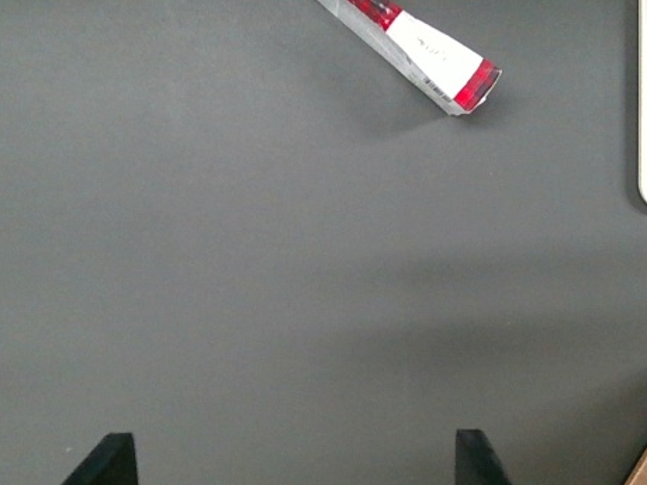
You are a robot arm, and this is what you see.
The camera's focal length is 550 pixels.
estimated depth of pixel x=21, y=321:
58.1cm
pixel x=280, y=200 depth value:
55.0cm
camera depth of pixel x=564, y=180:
53.8cm
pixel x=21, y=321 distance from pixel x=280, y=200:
30.8cm
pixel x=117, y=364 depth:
58.8cm
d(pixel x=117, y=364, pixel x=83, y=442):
10.5cm
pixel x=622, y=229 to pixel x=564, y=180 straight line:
8.0cm
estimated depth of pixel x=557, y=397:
58.0cm
